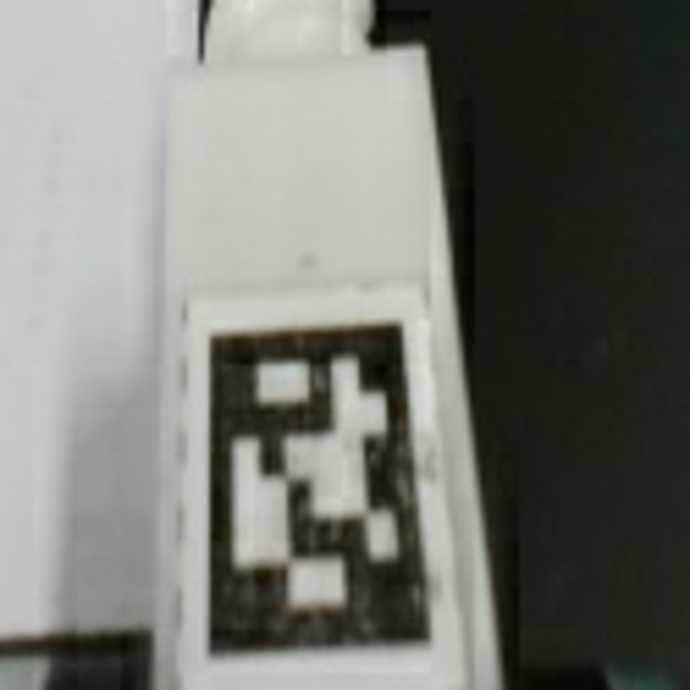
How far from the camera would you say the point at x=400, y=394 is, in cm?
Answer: about 8.0 cm
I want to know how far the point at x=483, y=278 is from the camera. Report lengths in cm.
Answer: about 13.0 cm
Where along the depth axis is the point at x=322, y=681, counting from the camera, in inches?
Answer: about 2.9 in
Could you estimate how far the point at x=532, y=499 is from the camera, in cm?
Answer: about 11.8 cm
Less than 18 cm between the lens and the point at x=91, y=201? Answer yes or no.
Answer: yes
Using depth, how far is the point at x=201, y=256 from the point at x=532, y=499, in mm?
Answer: about 54 mm
